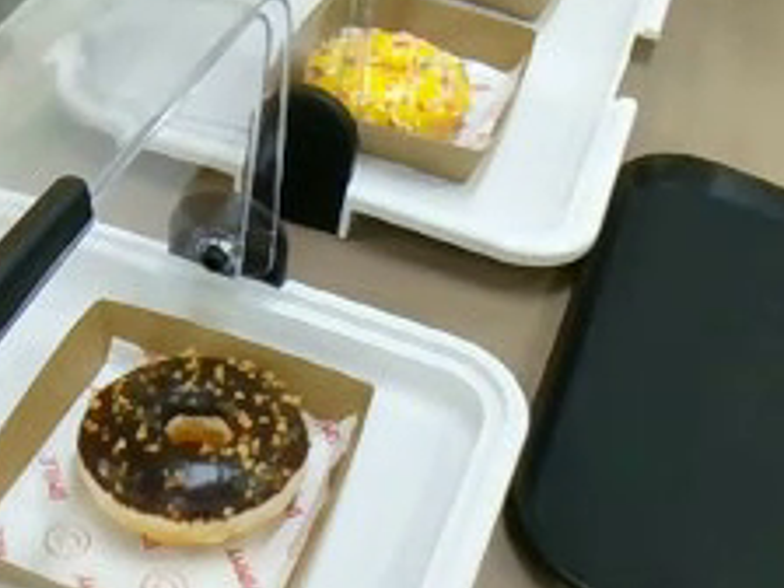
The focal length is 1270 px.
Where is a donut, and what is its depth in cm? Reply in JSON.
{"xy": [194, 439], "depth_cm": 51.3}
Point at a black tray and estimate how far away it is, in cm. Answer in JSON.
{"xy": [778, 456], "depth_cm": 59.2}
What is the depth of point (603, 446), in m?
0.578
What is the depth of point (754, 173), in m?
0.748
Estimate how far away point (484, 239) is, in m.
0.630
